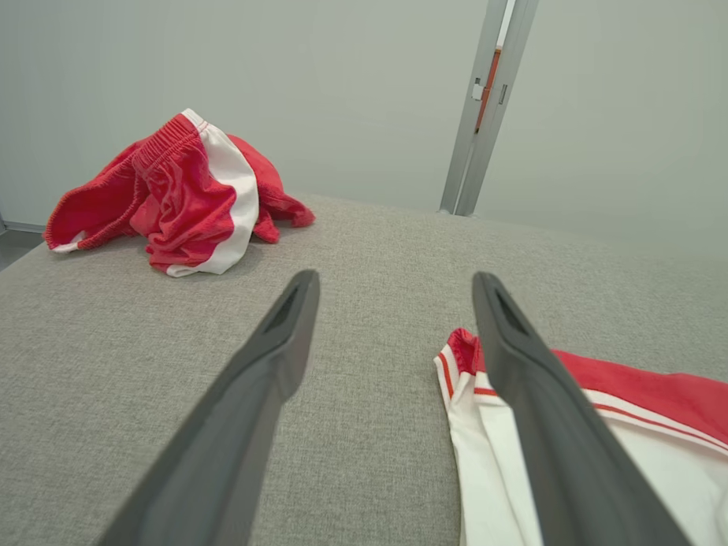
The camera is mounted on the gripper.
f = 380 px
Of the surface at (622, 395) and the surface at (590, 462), the surface at (622, 395) is lower.
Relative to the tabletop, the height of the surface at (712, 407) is 3 centimetres.
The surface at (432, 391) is 0 centimetres above the tabletop.
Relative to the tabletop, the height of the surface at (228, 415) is 15 centimetres.
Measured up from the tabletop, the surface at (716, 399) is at 3 centimetres.
